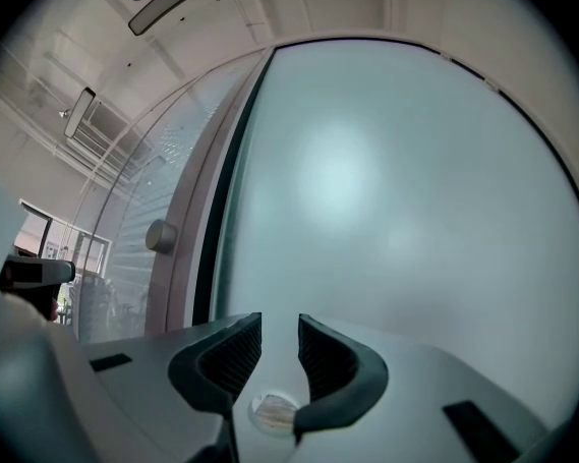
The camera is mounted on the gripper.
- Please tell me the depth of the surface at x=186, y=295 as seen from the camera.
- The picture puts the surface at x=186, y=295 at a depth of 4.1 inches.
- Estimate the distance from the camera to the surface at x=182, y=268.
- From the viewpoint of this photo, the surface at x=182, y=268 is 4.4 inches away.
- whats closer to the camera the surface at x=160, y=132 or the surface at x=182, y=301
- Comparing the surface at x=160, y=132 with the surface at x=182, y=301, the nearer to the camera is the surface at x=182, y=301.
